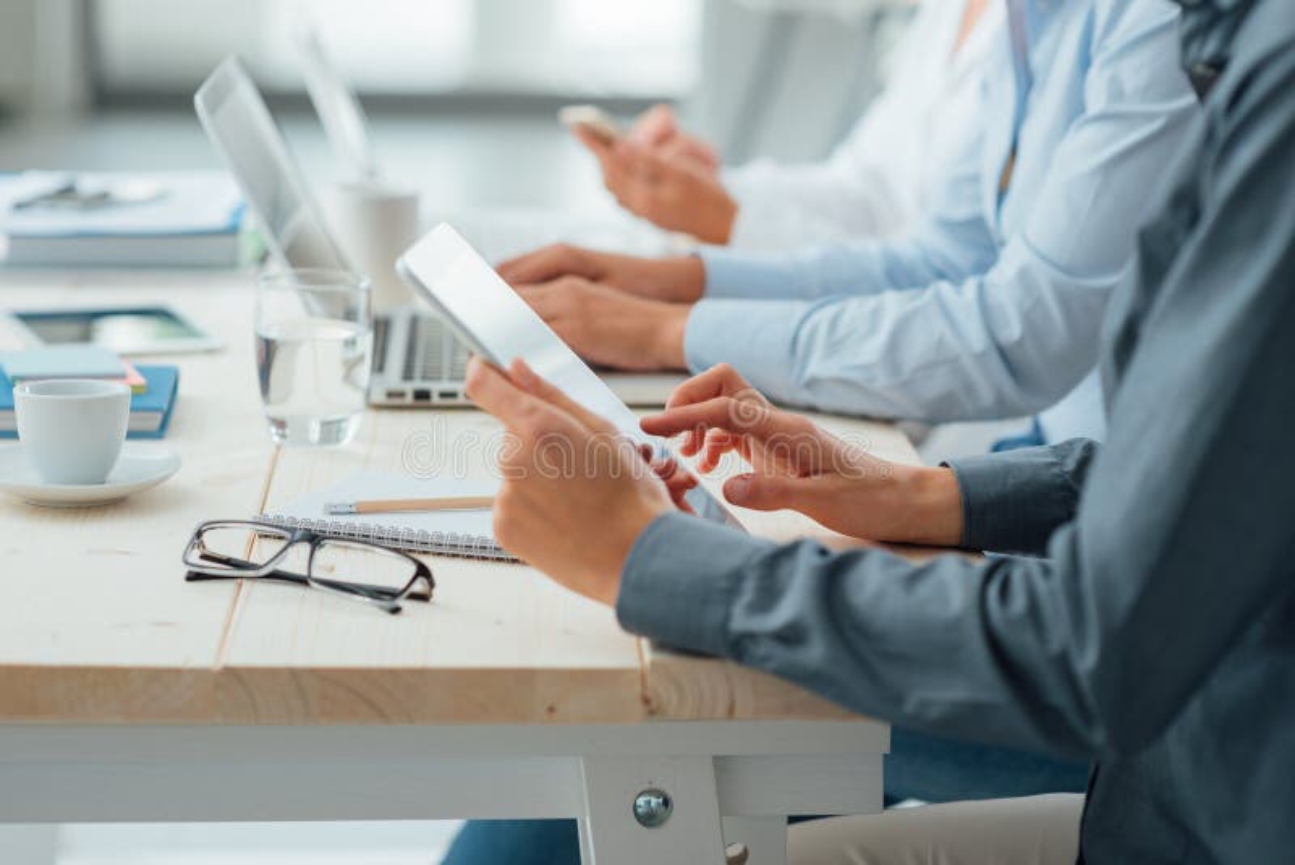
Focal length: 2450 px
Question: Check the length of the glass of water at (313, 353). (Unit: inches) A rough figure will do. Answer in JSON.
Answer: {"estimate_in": 4}

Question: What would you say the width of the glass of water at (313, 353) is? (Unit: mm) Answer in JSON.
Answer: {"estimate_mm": 74}

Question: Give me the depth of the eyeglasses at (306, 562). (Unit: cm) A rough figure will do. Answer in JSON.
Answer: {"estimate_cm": 131}

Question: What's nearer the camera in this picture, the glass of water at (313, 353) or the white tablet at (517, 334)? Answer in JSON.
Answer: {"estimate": "white tablet"}

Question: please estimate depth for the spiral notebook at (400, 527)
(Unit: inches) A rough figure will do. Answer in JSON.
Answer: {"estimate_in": 54}

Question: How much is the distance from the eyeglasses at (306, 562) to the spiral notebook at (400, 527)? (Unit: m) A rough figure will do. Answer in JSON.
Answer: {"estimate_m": 0.07}

